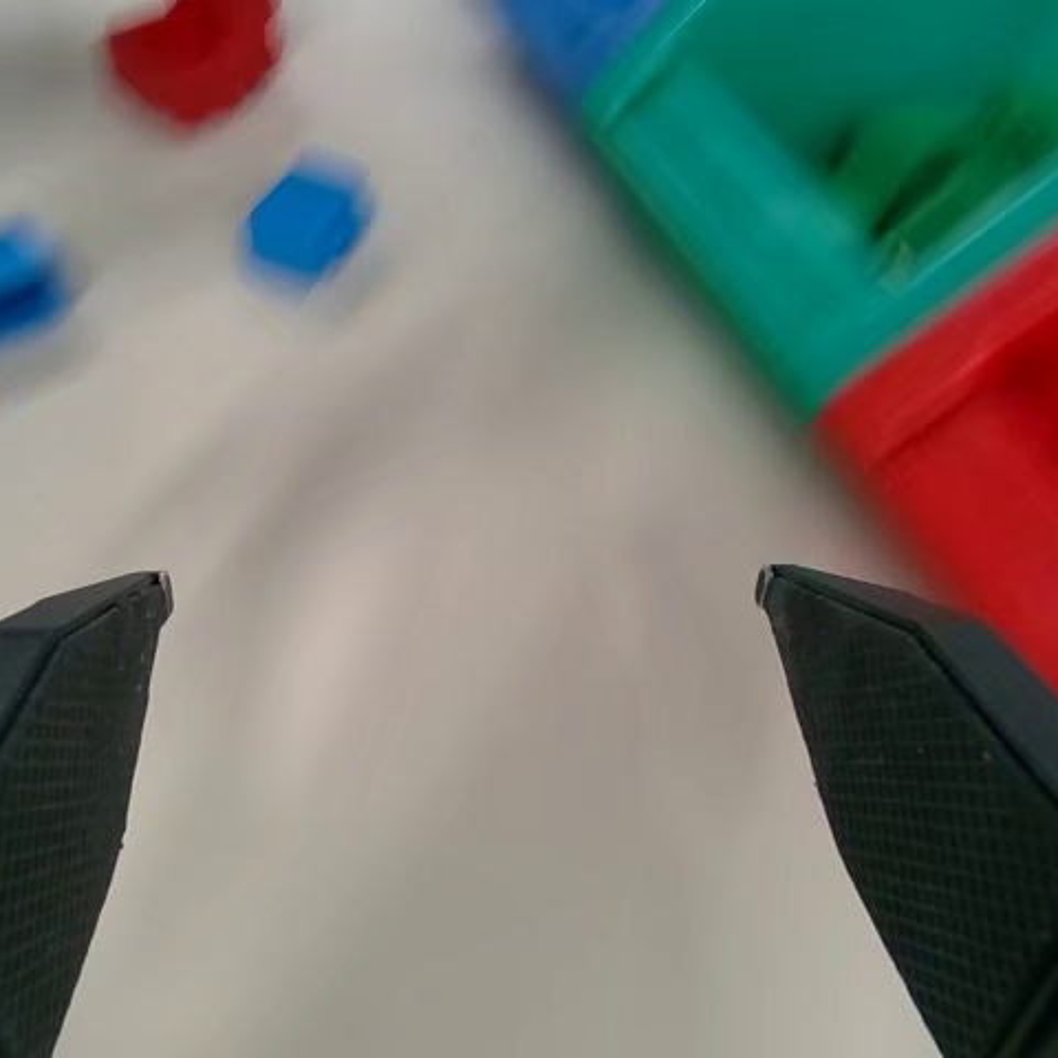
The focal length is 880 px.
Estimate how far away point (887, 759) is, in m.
0.08
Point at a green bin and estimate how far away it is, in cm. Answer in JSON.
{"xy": [717, 120], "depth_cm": 21.6}
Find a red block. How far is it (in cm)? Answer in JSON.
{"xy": [192, 60], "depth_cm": 26.1}
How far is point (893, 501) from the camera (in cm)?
17.7
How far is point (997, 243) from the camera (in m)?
0.17
